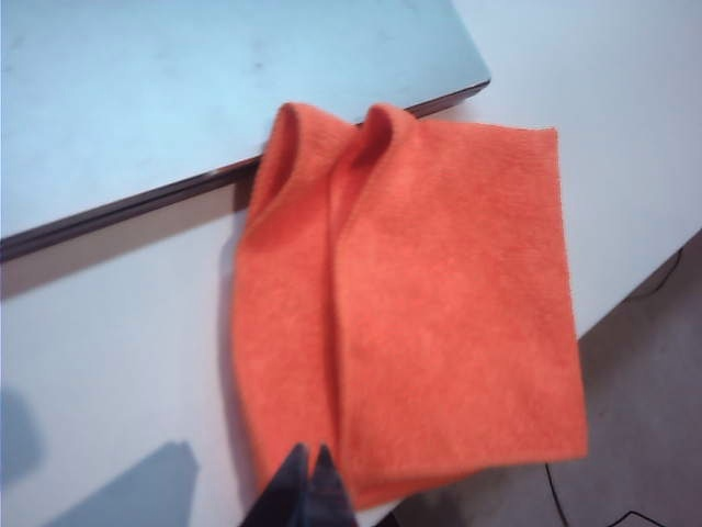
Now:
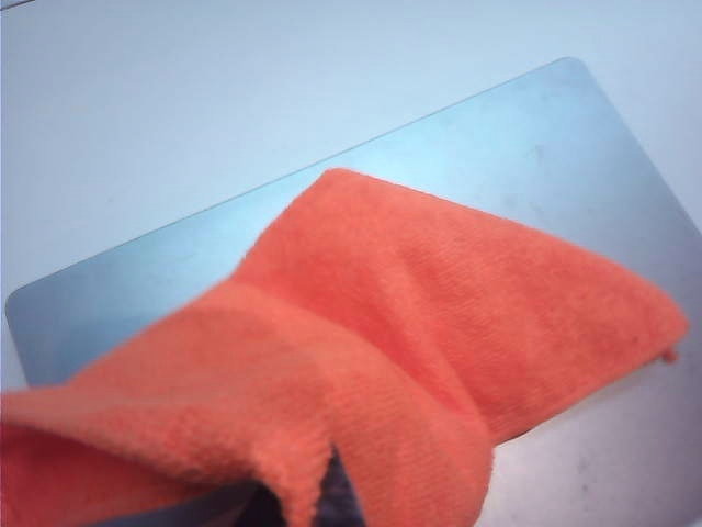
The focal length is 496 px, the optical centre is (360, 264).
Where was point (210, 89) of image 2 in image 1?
out of view
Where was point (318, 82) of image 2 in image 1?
out of view
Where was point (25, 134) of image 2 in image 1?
out of view
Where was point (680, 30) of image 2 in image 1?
out of view
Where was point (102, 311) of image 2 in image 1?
out of view
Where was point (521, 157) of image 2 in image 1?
out of view
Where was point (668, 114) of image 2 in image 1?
out of view
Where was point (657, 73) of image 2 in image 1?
out of view
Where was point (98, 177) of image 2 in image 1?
out of view
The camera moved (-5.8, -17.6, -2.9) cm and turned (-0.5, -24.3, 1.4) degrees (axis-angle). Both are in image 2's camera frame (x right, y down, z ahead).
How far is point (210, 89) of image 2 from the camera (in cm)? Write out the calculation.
Same point in image 1: out of view, so can't triangulate
Depth by eye ~ 29.6 cm
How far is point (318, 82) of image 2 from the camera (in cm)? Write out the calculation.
Same point in image 1: out of view, so can't triangulate
Depth by eye ~ 30.0 cm
